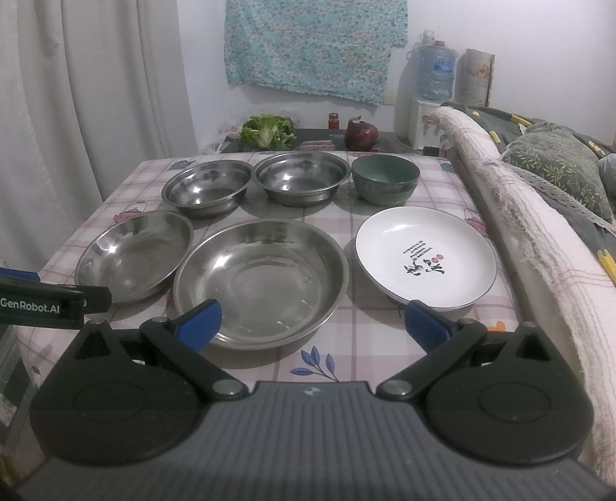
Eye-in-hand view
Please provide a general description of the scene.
A table with a checked, floral-patterned covering holds shiny metal bowls, a green bowl and a white printed plate, with leafy green produce and a round, dark red item towards the back. A grey curtain hangs on the left, a patterned cloth hangs on the rear wall near a large blue water bottle, and bedding lies on the right. Black gripper jaws with blue pads appear in the foreground.

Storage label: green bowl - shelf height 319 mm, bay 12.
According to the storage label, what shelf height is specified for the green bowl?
319 mm

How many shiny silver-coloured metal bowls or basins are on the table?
There are four shiny silver-coloured metal bowls or basins on the table.

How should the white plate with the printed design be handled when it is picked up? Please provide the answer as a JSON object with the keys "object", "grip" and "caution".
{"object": "white printed plate", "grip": "Grasp the rim gently but securely and keep the plate level while lifting.", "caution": "Avoid knocking it against the neighbouring metal basin, as it may chip or scratch."}

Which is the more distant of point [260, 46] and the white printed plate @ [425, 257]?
point [260, 46]

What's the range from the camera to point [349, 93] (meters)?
1.96

